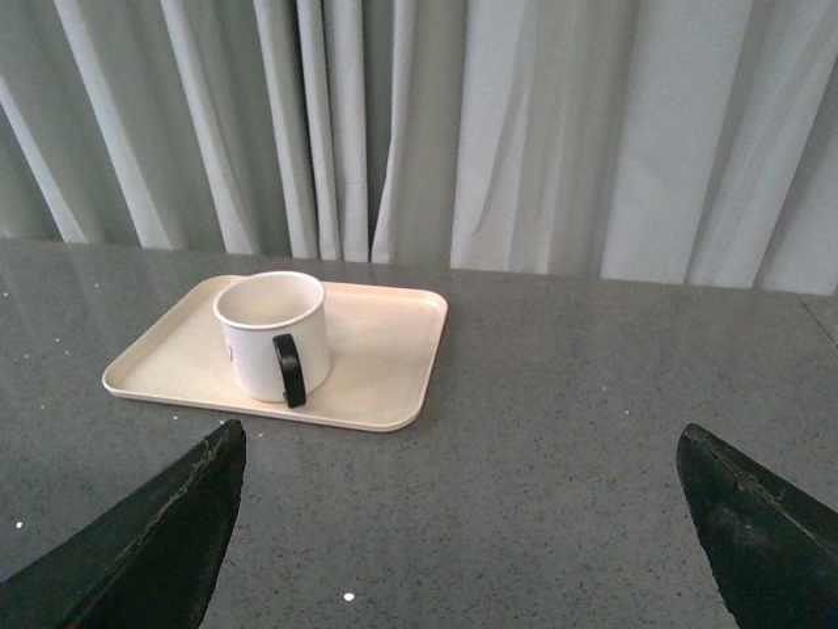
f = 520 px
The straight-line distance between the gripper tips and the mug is 334 mm.
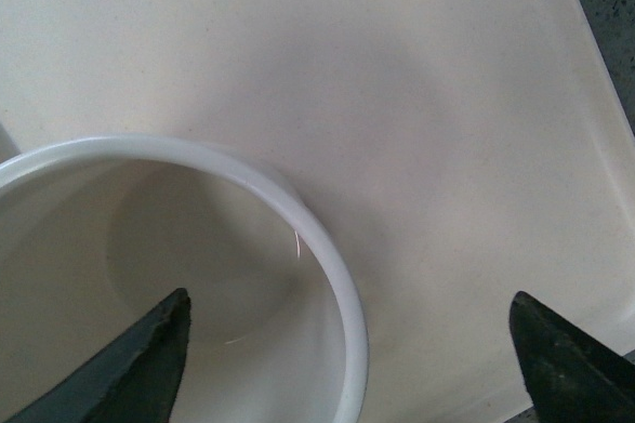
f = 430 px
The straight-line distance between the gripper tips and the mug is 81 mm.
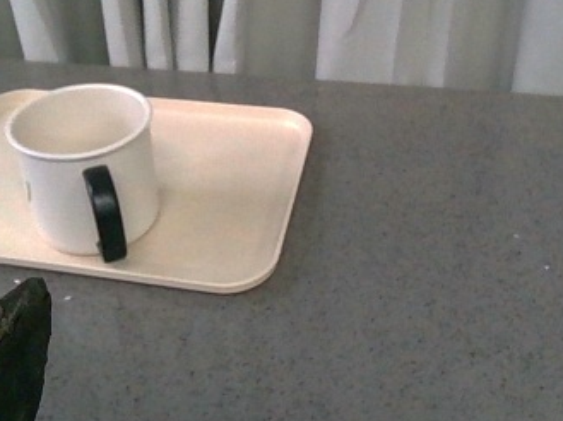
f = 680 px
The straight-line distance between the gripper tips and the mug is 329 mm.
